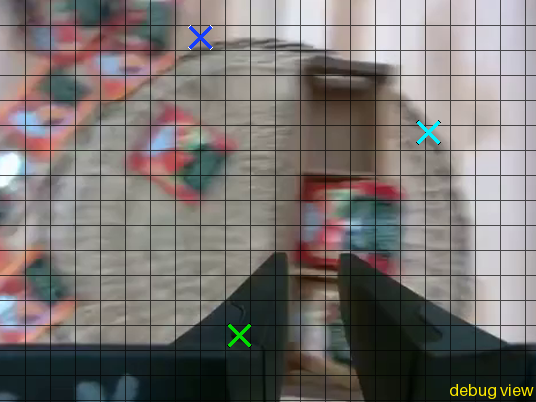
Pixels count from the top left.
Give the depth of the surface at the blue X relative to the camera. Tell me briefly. That's 35.5 centimeters.
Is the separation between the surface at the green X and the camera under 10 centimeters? yes
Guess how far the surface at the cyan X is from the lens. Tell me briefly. Depth: 33.9 centimeters.
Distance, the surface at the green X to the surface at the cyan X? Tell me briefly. approx 32.8 centimeters
